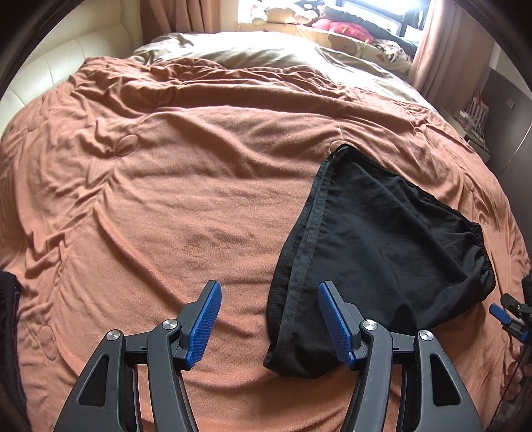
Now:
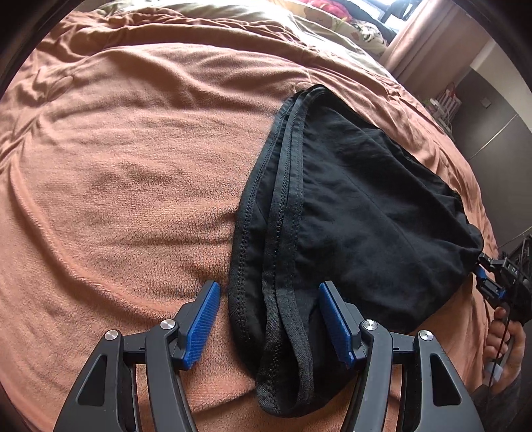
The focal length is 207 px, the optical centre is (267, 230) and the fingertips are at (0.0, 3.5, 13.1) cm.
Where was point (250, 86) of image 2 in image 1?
[294, 152]
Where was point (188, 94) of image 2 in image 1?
[247, 166]
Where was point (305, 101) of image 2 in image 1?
[331, 162]
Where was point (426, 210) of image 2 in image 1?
[427, 251]
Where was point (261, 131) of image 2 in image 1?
[305, 196]
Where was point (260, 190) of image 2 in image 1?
[296, 241]
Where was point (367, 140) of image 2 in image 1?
[381, 193]
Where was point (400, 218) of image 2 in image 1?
[397, 258]
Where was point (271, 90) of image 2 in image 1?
[310, 154]
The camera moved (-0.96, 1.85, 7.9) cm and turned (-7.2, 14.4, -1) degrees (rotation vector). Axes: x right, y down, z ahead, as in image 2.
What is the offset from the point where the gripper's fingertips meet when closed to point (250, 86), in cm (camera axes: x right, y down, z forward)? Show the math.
Match in image 1: (294, 152)
Lens distortion: too large to triangulate
Estimated depth ≈ 20.3 cm
Right of the camera ≈ -2.0 cm
Down from the camera ≈ -17.4 cm
Offset = (right, down, depth) - fingertips = (-2.0, -17.4, 20.3) - (0.0, 3.5, 13.1) = (-2.0, -20.9, 7.2) cm
Between the fingers? no
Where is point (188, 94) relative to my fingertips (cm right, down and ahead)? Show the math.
Match in image 1: (247, 166)
Lens distortion: too large to triangulate
Estimated depth ≈ 17.1 cm
Right of the camera ≈ -8.3 cm
Down from the camera ≈ -14.4 cm
Offset = (right, down, depth) - fingertips = (-8.3, -14.4, 17.1) - (0.0, 3.5, 13.1) = (-8.3, -17.9, 4.0) cm
Between the fingers? no
